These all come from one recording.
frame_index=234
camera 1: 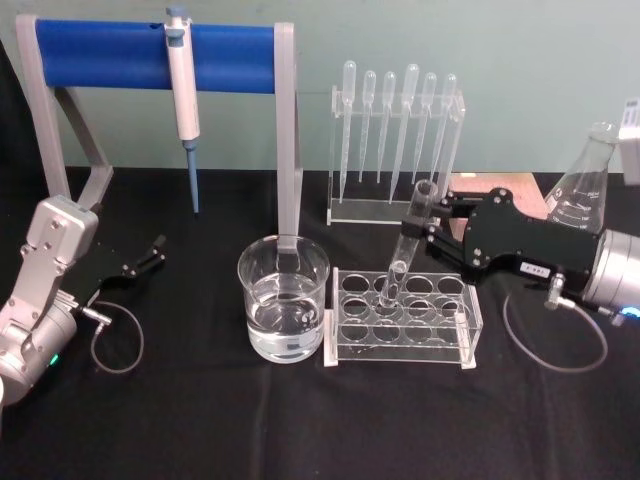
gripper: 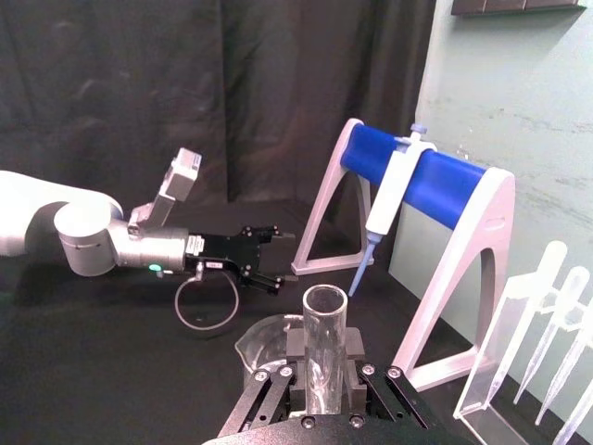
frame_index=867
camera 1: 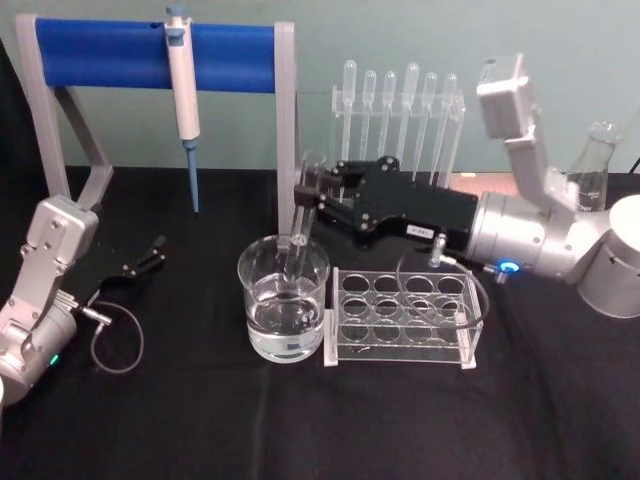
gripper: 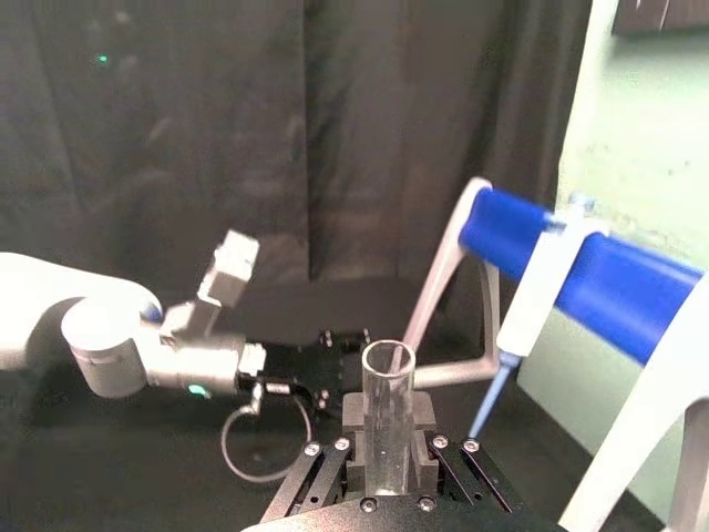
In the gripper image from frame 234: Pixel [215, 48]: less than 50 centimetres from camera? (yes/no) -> no
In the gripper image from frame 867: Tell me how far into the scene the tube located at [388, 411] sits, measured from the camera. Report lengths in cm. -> 13.5 centimetres
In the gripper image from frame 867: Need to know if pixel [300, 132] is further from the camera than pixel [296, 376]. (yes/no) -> yes
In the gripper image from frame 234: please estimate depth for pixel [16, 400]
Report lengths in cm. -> 38.9 centimetres
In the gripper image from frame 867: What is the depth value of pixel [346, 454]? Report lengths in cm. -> 13.1 centimetres
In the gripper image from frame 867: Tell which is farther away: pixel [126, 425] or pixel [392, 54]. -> pixel [392, 54]
